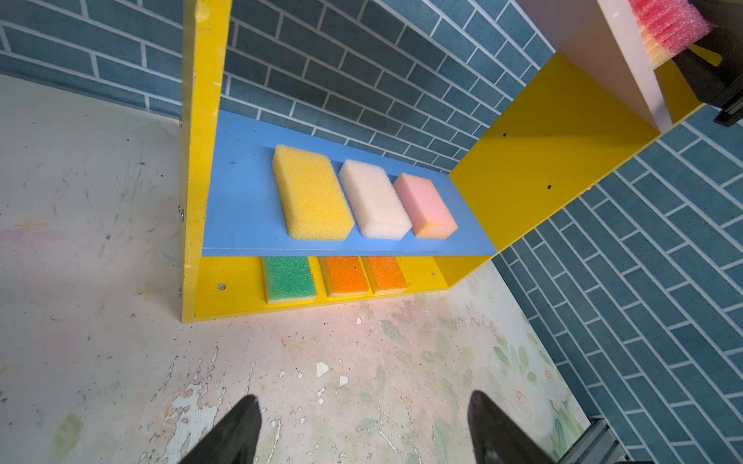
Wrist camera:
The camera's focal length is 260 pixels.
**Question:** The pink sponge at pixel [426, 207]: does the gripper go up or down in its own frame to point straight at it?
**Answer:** down

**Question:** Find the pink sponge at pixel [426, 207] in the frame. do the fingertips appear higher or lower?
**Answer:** lower

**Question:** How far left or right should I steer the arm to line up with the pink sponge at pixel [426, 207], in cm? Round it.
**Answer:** right: 10 cm

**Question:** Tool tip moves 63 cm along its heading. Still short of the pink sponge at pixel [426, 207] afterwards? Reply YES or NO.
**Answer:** NO

